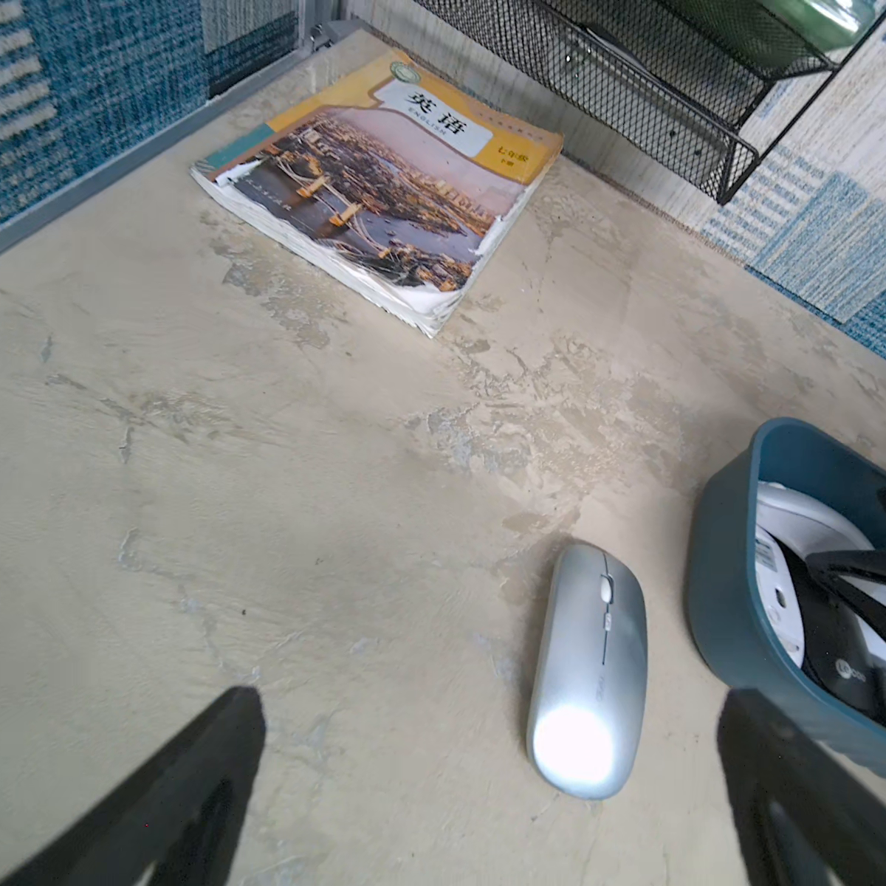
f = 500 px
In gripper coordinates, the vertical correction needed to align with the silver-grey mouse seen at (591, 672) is 108 millimeters down.
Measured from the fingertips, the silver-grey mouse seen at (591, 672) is 150 millimeters away.
